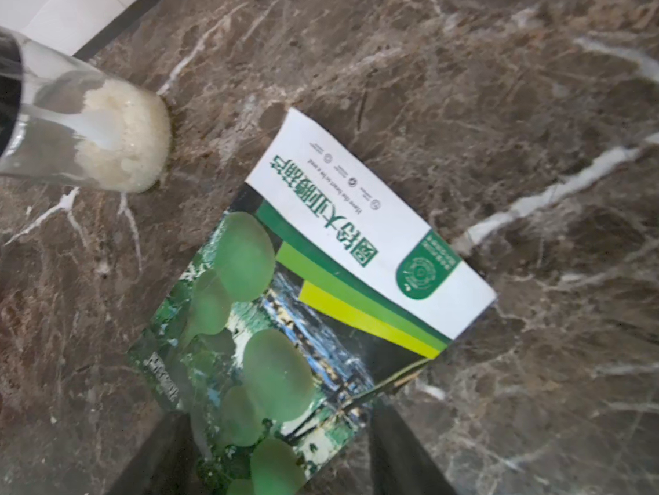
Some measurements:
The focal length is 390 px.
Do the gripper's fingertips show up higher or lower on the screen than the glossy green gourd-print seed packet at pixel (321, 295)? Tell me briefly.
The gripper's fingertips are lower in the image.

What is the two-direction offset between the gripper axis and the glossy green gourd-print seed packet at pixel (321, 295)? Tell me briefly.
You'd move 1.8 centimetres to the right and 2.5 centimetres down.

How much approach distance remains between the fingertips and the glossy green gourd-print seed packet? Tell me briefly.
8.0 centimetres.

